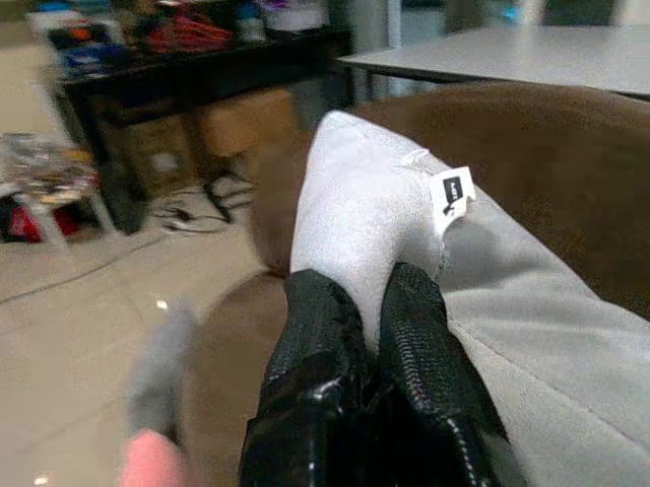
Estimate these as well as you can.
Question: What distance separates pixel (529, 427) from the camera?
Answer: Approximately 0.082 meters.

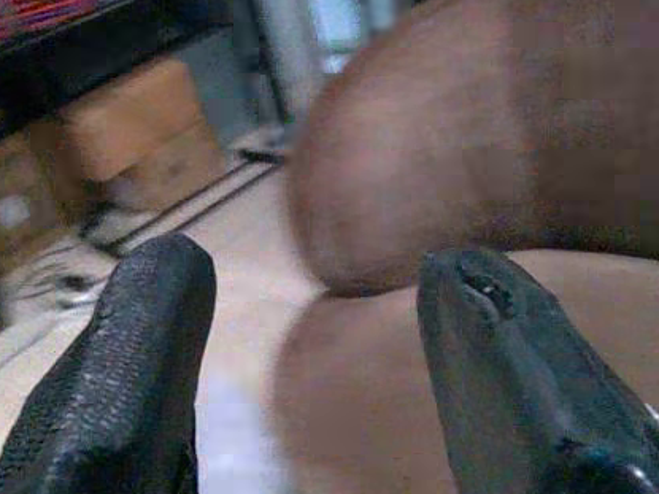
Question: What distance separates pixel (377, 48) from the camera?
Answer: Approximately 0.849 meters.

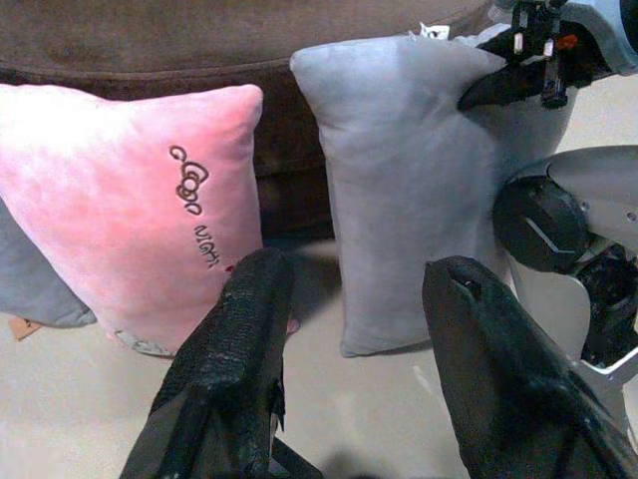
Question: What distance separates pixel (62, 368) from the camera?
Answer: Approximately 0.593 meters.

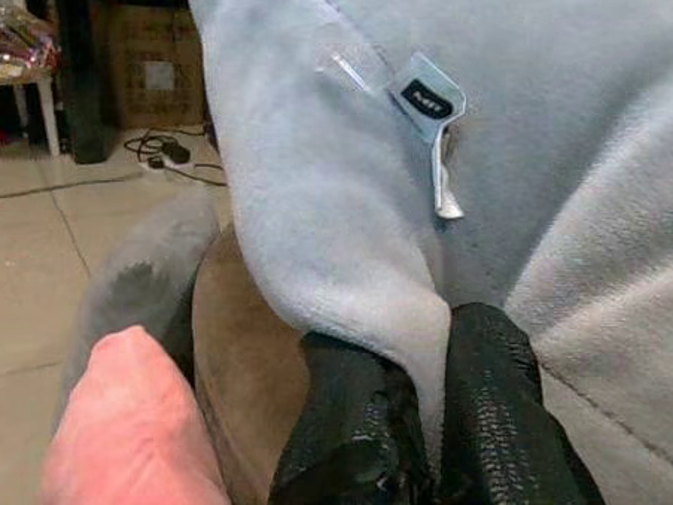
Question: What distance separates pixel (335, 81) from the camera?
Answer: Approximately 0.118 meters.

